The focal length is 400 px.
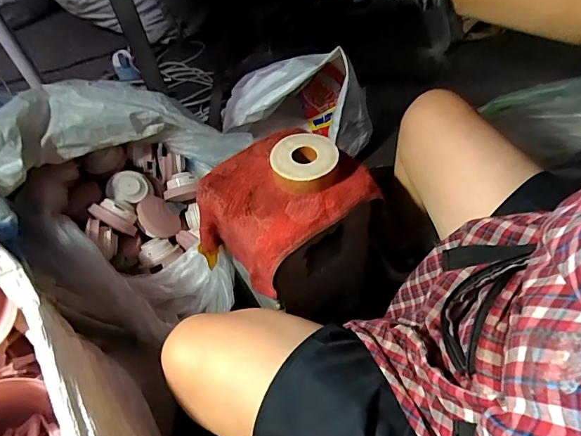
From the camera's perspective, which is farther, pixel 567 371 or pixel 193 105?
pixel 193 105

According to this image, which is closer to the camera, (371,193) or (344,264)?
(371,193)

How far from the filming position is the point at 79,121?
2.266 feet

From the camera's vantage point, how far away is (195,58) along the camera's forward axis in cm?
167.3

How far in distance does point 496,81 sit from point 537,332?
1.28 meters

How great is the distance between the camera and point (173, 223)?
805mm

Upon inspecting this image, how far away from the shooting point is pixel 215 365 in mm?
413

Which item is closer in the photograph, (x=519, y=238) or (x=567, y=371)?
(x=567, y=371)

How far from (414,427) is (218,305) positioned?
1.402 feet

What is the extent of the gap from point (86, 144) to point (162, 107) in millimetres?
142

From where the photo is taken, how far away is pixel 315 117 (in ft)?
3.91

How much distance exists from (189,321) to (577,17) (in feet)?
1.68

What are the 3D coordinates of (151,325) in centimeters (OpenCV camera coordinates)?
(-21.5, 16.8, 63.0)

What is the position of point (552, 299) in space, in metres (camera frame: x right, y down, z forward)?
(0.163, 0.050, 0.236)

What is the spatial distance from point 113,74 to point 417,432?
175.7 cm

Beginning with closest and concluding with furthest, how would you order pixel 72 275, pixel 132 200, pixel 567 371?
pixel 567 371 → pixel 72 275 → pixel 132 200

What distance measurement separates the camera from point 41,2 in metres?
1.94

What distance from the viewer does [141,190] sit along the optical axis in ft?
2.65

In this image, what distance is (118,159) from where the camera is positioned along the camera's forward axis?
837mm

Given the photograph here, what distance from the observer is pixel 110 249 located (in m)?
0.72

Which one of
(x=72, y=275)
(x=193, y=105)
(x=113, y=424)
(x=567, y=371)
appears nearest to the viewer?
(x=567, y=371)

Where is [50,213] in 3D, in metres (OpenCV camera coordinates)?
(-0.391, -0.005, 0.693)
